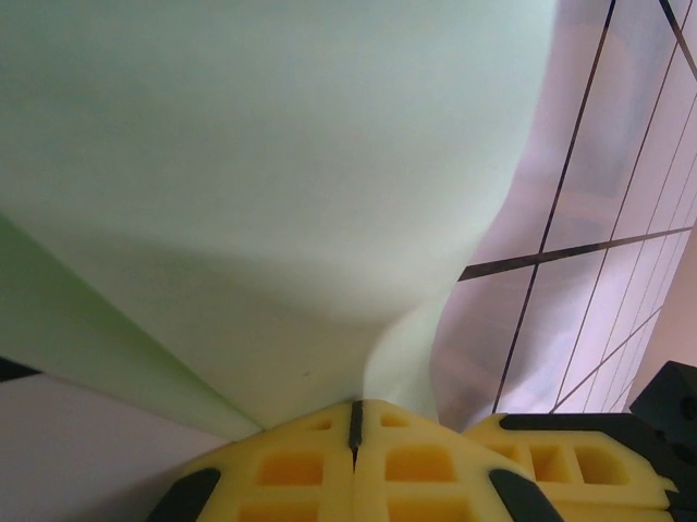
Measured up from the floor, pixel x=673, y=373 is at 2 inches.
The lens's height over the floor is 2 inches.
